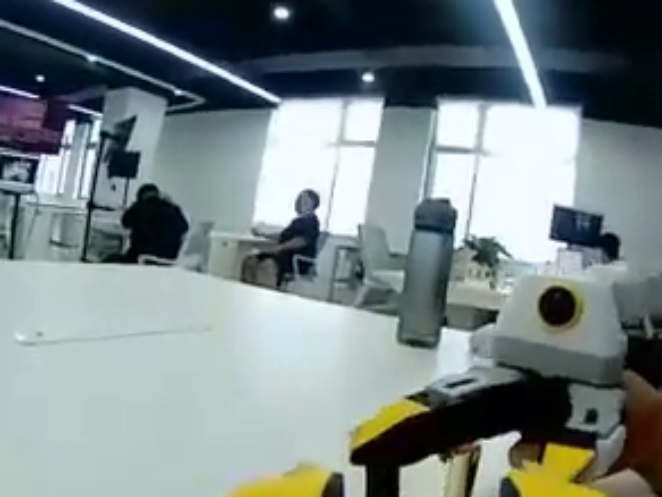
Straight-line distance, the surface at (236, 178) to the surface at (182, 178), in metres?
0.93
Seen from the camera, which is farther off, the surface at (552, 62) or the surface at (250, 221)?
surface at (250, 221)
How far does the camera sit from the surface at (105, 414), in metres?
0.33
